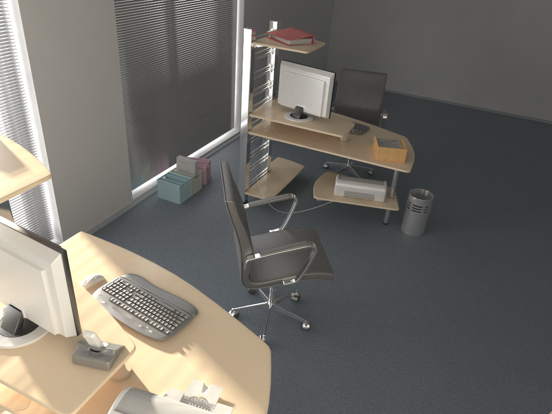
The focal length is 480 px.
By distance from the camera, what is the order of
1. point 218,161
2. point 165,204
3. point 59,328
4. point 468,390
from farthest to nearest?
1. point 218,161
2. point 165,204
3. point 468,390
4. point 59,328

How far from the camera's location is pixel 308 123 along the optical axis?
3921 mm

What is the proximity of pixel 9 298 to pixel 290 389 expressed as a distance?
1.59 m

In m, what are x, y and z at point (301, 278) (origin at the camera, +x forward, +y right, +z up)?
(2.78, 0.15, -0.41)

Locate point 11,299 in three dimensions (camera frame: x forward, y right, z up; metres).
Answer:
(1.78, -0.99, -0.34)

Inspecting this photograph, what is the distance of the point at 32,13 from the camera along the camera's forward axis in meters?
2.90

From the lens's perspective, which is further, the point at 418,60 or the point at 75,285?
the point at 418,60

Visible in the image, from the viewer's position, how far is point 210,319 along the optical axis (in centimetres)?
214

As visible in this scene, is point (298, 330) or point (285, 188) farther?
point (285, 188)

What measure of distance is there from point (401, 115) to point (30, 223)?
5.27 m

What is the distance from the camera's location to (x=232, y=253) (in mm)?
3805

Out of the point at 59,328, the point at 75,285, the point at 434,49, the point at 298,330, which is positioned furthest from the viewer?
the point at 434,49

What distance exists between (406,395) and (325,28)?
636cm

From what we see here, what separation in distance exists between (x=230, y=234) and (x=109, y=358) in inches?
94.2

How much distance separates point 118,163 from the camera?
13.1 feet

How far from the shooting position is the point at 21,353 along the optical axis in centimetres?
171

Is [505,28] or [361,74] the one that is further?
[505,28]

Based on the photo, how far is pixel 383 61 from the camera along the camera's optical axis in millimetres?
7824

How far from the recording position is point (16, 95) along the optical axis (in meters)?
3.03

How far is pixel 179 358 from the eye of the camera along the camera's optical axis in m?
1.94

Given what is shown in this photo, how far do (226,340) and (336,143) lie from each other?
236 cm

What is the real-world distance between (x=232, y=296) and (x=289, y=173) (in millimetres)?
1772

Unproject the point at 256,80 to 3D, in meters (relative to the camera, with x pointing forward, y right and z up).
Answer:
(5.92, -0.24, 1.57)
